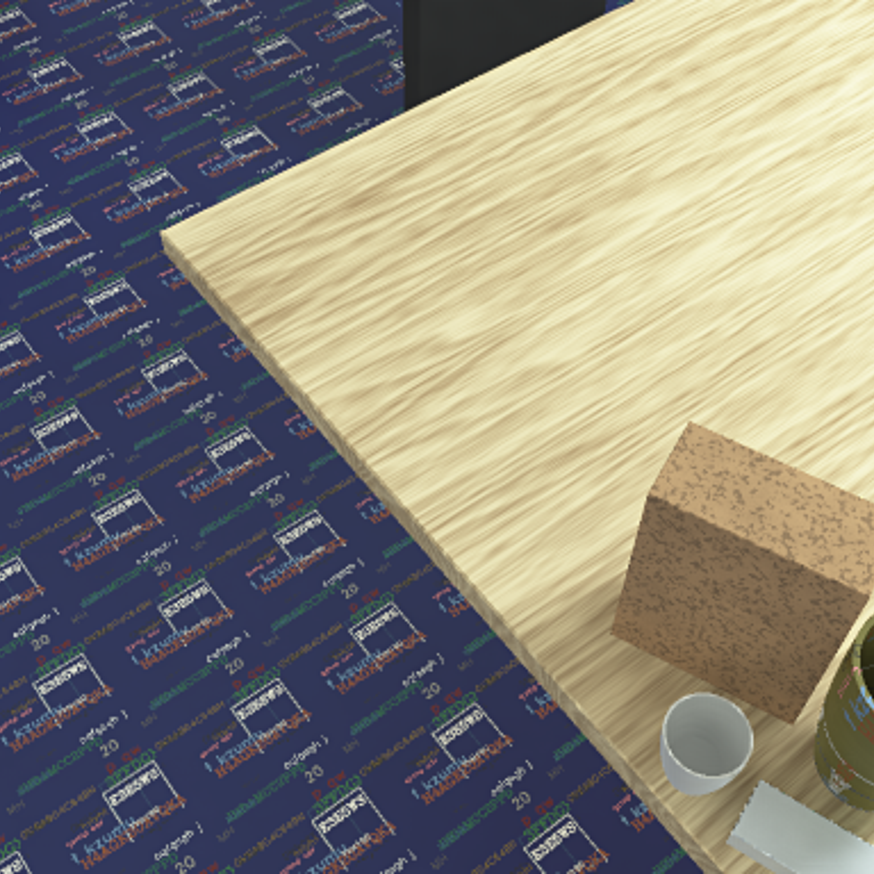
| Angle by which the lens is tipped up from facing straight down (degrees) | 35 |
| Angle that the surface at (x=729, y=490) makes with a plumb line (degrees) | 90 |
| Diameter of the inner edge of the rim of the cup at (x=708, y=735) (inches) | 2.0 |
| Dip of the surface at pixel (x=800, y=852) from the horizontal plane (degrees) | 0 |
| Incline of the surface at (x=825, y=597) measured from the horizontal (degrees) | 90 |
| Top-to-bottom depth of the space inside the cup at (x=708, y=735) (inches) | 1.9 |
